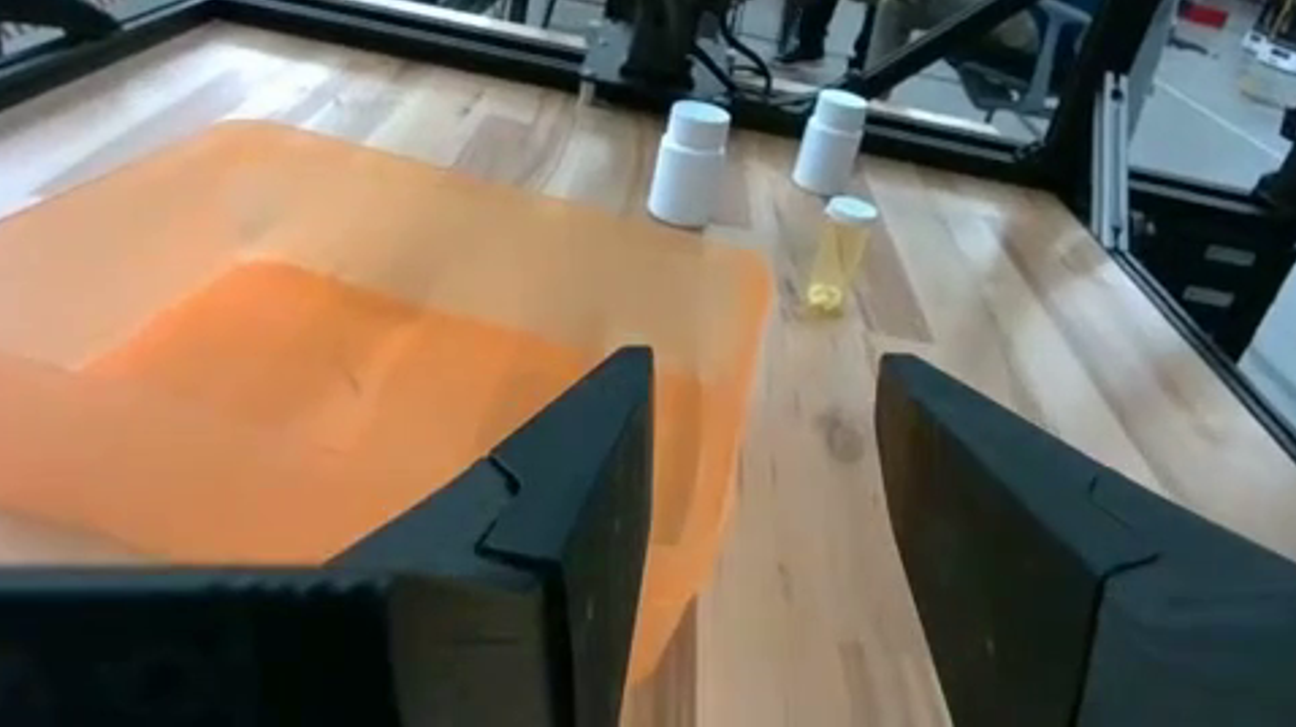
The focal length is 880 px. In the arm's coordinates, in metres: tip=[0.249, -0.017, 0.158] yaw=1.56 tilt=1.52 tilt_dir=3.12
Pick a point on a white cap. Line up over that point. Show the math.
White cap: at (849, 210)
Spot straight below the gripper: below the image
Gap right in the image ≈ 0.095 m
Gap up in the image ≈ 0.363 m
Image right, in the arm's axes = (cos(yaw), sin(yaw)) = (cos(1.56), sin(1.56)) = (0.011, 1.000)
Image up, in the arm's axes = (-sin(yaw), cos(yaw)) = (-1.000, 0.011)
Move = gap right · image right + gap up · image up = 0.095 · (0.011, 1.000) + 0.363 · (-1.000, 0.011) = (-0.362, 0.099) m
New position = tip + move = (0.249, -0.017) + (-0.362, 0.099) = (-0.113, 0.082) m
Length of the move = √((-0.362)² + 0.099²) = 0.375 m
Lined up before the move (within 0.02 m)? 0.375 ≥ 0.02, so no
